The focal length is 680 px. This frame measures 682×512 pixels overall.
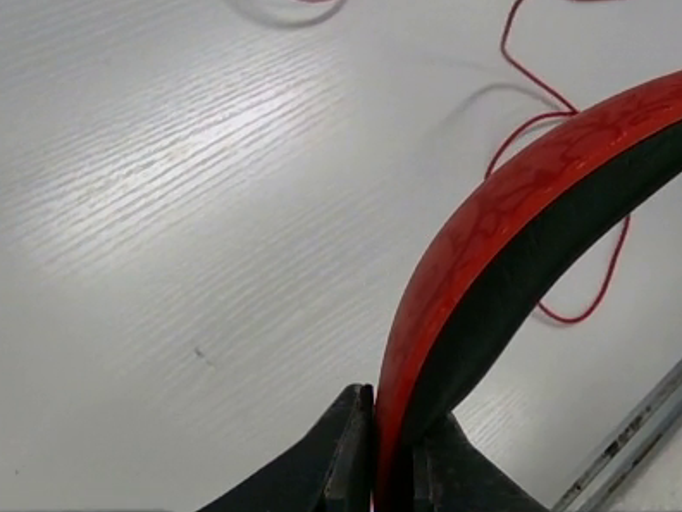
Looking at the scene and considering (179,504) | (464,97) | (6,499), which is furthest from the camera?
(464,97)

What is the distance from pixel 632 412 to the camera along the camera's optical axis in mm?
415

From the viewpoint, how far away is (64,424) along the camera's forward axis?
1.035ft

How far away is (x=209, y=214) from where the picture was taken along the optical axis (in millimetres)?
359

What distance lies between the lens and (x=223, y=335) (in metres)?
0.35

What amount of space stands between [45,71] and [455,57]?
0.755 ft

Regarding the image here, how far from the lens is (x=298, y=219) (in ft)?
1.23

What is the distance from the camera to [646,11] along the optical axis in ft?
1.62

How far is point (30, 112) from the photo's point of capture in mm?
344

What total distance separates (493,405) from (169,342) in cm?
18.5

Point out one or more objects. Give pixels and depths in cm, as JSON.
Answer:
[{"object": "black-and-red headband", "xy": [553, 180], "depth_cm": 10.4}]

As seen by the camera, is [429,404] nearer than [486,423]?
Yes

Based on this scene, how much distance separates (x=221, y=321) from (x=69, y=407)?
0.261 feet

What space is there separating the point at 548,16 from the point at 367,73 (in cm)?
14.8

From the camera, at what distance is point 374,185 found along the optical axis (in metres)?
0.39

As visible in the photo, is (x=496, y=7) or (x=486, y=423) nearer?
(x=486, y=423)

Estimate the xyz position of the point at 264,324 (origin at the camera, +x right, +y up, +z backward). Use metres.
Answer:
(-0.039, -0.036, -0.355)

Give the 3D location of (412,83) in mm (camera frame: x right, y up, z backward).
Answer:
(44, 103, -416)
